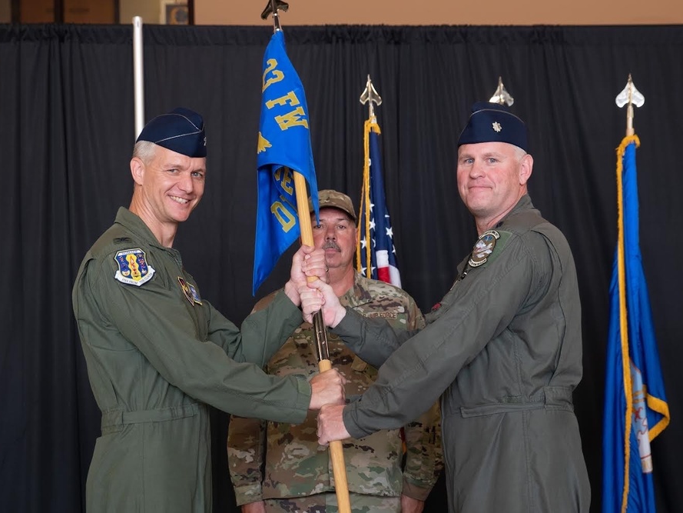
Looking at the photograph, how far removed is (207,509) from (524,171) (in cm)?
145

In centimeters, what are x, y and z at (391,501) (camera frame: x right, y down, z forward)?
(18, 86, 320)

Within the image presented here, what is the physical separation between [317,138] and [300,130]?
1765 millimetres

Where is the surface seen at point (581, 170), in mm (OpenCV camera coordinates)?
(1244, -445, 4706)

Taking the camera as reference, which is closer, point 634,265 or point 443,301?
point 443,301

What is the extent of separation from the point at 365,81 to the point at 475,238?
0.99 metres

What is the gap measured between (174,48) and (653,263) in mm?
2676

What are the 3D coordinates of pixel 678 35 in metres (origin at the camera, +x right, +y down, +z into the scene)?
(1.75, -1.14, 4.72)

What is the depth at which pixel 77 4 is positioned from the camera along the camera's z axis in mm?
5027

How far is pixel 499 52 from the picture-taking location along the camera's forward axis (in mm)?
4735

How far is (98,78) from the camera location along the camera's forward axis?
457 cm

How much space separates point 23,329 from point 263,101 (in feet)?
7.13

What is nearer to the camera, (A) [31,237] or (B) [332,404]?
(B) [332,404]

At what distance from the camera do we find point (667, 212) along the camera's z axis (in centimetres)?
468

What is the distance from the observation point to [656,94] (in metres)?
4.75

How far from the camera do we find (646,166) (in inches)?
186

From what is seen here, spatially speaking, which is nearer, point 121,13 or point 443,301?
point 443,301

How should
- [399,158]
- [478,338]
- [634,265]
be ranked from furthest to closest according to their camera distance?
[399,158] → [634,265] → [478,338]

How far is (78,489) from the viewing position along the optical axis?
438 centimetres

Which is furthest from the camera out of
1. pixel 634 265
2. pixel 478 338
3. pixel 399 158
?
pixel 399 158

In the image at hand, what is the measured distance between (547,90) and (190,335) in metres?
2.86

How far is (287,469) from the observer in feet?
10.5

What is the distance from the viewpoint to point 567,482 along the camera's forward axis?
2605 mm
